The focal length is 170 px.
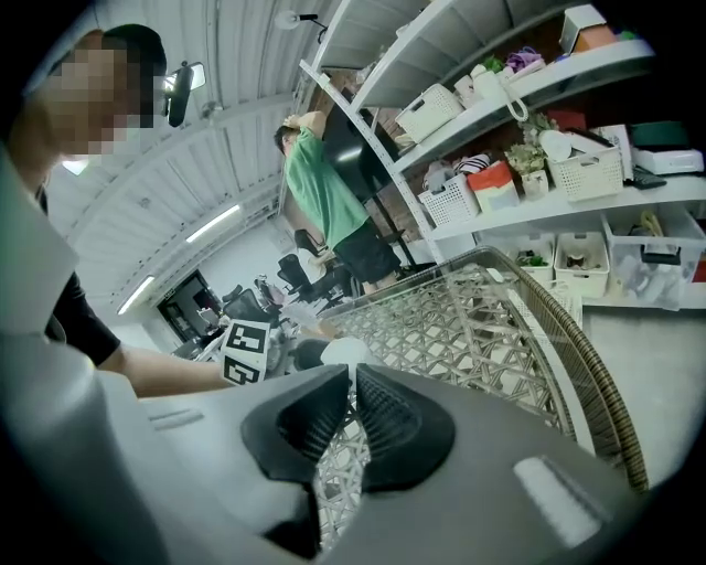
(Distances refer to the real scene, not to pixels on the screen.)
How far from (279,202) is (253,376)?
187.41 inches

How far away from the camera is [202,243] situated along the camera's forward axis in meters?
3.16

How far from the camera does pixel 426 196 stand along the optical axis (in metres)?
0.77

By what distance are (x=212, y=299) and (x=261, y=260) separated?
1.88 m

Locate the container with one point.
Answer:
[344, 354]

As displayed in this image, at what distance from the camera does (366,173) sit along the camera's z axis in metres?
1.16

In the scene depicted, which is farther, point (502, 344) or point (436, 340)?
point (436, 340)

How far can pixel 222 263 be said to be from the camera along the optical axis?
377.4 centimetres

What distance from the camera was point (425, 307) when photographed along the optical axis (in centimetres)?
34.1

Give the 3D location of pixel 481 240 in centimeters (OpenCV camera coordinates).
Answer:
(105.1, -36.5, 114.4)

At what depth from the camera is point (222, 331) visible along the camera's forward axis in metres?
2.09

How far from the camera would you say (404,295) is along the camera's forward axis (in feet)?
1.41

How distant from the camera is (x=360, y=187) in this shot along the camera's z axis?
1.30 m

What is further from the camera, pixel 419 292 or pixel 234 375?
pixel 419 292

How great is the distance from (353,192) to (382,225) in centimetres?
80.6

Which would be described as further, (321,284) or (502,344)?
(321,284)

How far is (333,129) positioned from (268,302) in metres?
3.05

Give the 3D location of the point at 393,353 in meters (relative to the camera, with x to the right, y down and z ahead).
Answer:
(0.075, 0.130, 0.295)
